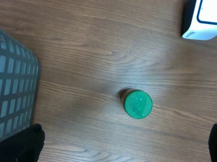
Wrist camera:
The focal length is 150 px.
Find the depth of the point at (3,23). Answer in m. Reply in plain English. The depth is 0.414 m.
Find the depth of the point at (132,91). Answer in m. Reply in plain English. The depth is 0.336 m.
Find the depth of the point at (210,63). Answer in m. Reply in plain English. The depth is 0.419 m.
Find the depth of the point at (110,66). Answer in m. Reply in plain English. The depth is 0.416 m.
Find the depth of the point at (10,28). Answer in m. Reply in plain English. The depth is 0.414 m.
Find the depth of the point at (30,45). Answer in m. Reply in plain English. The depth is 0.414 m.
